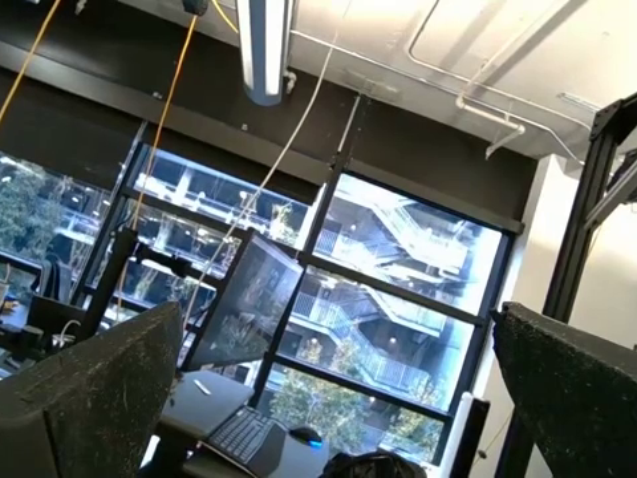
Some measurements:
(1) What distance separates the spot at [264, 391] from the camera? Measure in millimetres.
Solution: 3341 millimetres
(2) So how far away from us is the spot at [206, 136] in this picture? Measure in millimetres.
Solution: 3294 millimetres
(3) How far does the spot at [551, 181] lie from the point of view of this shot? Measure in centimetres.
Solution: 350.1 centimetres
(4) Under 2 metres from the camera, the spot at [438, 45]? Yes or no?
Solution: No
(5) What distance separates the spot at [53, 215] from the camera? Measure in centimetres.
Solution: 324.1 centimetres
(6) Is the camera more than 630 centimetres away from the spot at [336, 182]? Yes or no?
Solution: No
